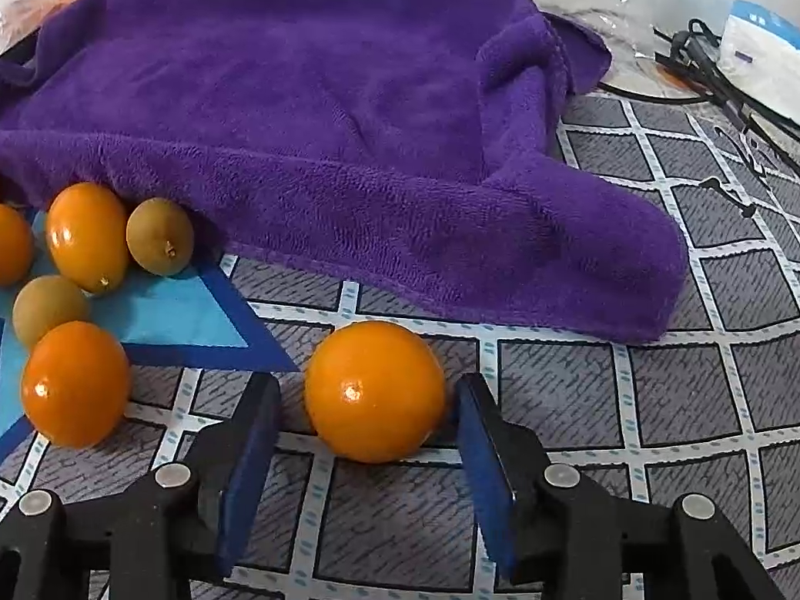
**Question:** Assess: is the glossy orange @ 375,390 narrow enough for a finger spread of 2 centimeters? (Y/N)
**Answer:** N

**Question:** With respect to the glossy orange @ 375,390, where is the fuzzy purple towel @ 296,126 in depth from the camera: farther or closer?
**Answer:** farther

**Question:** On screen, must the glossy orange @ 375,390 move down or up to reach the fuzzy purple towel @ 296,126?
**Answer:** up

